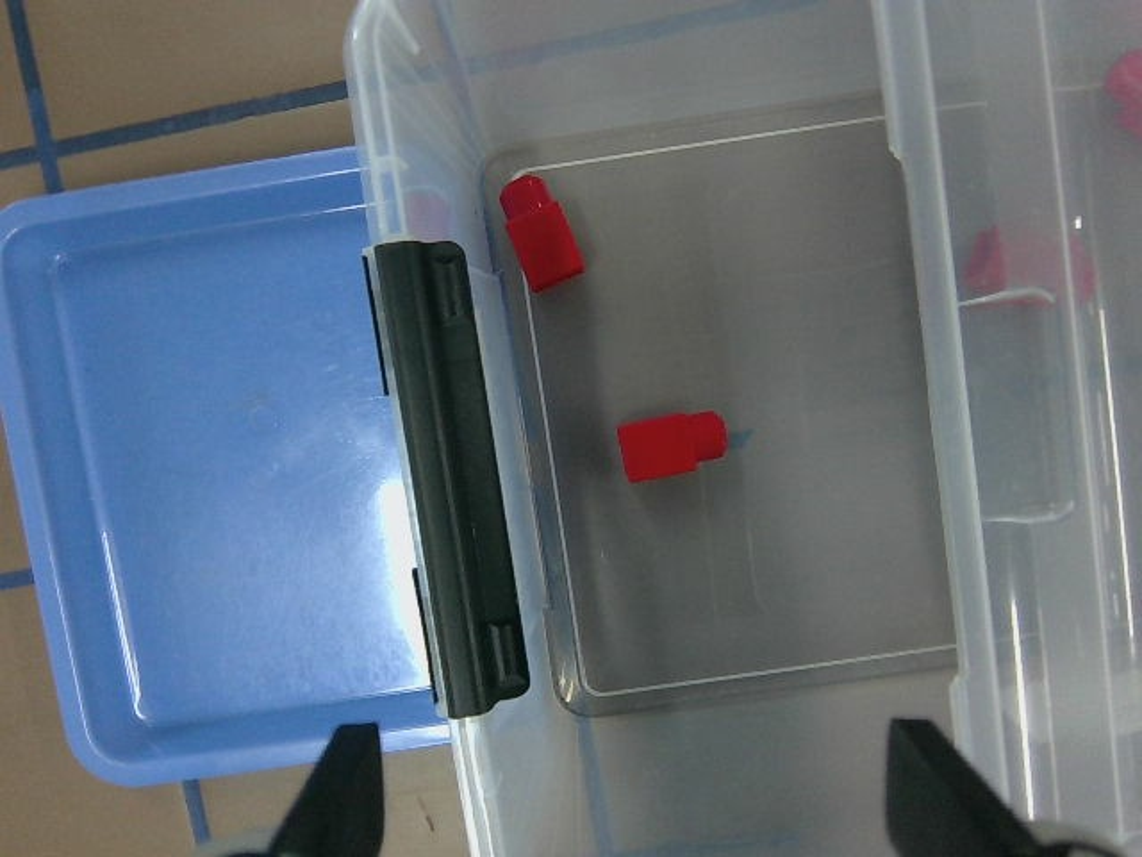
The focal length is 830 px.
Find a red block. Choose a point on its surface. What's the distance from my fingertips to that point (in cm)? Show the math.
Where the fingertips would meet: pixel (639, 728), depth ~ 16.0 cm
Red block: pixel (541, 232), depth ~ 43.2 cm
Forward = object depth - fingertip depth = 43.2 - 16.0 = 27.2 cm
Right of the fingertips ~ -3.1 cm
Down from the fingertips ~ -16.0 cm
Total distance = sqrt(forward**2 + right**2 + down**2) = sqrt(27.2**2 + (-3.1)**2 + (-16.0)**2) = 31.7 cm
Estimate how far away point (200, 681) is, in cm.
48.5
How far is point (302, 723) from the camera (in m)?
0.477
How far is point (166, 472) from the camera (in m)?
0.477
